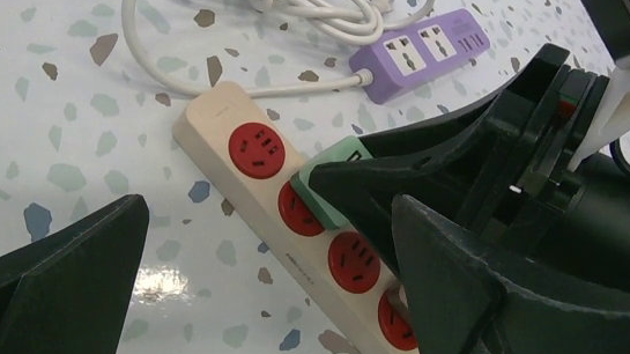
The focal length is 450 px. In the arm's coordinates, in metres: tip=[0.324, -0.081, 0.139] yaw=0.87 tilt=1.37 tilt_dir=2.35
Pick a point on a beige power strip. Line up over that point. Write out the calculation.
Beige power strip: at (232, 141)
Spot straight below the gripper: (178, 277)
Offset right in the image: about 0.016 m
Offset up in the image: about 0.074 m
Image right, in the arm's axes = (cos(yaw), sin(yaw)) = (cos(0.87), sin(0.87)) = (0.645, 0.764)
Image up, in the arm's axes = (-sin(yaw), cos(yaw)) = (-0.764, 0.645)
Move = offset right * image right + offset up * image up = 0.016 * (0.645, 0.764) + 0.074 * (-0.764, 0.645) = (-0.046, 0.060) m
New position = tip + move = (0.324, -0.081) + (-0.046, 0.060) = (0.278, -0.021) m
Length of the move = sqrt((-0.046)^2 + 0.060^2) = 0.076 m
Lined up already (within 0.02 m)? 0.076 >= 0.02, so no
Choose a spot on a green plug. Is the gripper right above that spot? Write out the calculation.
Green plug: at (346, 150)
Spot straight below the gripper: (178, 277)
Offset right in the image: about 0.064 m
Offset up in the image: about 0.056 m
Image right, in the arm's axes = (cos(yaw), sin(yaw)) = (cos(0.87), sin(0.87)) = (0.645, 0.764)
Image up, in the arm's axes = (-sin(yaw), cos(yaw)) = (-0.764, 0.645)
Move = offset right * image right + offset up * image up = 0.064 * (0.645, 0.764) + 0.056 * (-0.764, 0.645) = (-0.002, 0.085) m
New position = tip + move = (0.324, -0.081) + (-0.002, 0.085) = (0.322, 0.004) m
Length of the move = sqrt((-0.002)^2 + 0.085^2) = 0.085 m
Lined up (within 0.02 m)? 0.085 >= 0.02, so no
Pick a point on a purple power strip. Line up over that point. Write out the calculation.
Purple power strip: at (409, 57)
Spot straight below the gripper: (178, 277)
Offset right in the image: about 0.164 m
Offset up in the image: about 0.187 m
Image right, in the arm's axes = (cos(yaw), sin(yaw)) = (cos(0.87), sin(0.87)) = (0.645, 0.764)
Image up, in the arm's axes = (-sin(yaw), cos(yaw)) = (-0.764, 0.645)
Move = offset right * image right + offset up * image up = 0.164 * (0.645, 0.764) + 0.187 * (-0.764, 0.645) = (-0.037, 0.246) m
New position = tip + move = (0.324, -0.081) + (-0.037, 0.246) = (0.287, 0.165) m
Length of the move = sqrt((-0.037)^2 + 0.246^2) = 0.249 m
Lined up already (within 0.02 m)? 0.249 >= 0.02, so no
